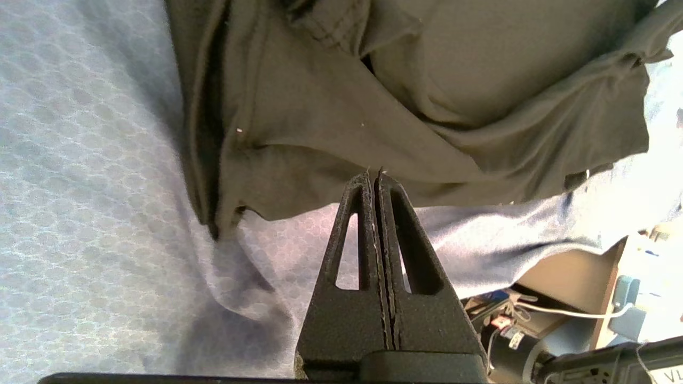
Input: Out of the surface at x=498, y=160 and the garment located at x=453, y=80, which one is the farther away?
Output: The surface at x=498, y=160 is further.
Input: Where along the depth axis is the surface at x=539, y=223, counting from the camera?
Output: It's about 42.5 cm away.
Input: Depth reading at the surface at x=456, y=102?
Output: It's roughly 25.9 cm from the lens.
Input: I want the one farther from the camera, the surface at x=531, y=180 or the surface at x=140, y=67.
Output: The surface at x=531, y=180 is further.
Input: What's the camera's distance to the surface at x=301, y=57?
Output: 16.1 cm, roughly.
Input: Depth of the surface at x=139, y=161 from the viewer?
Output: Approximately 14.5 cm.
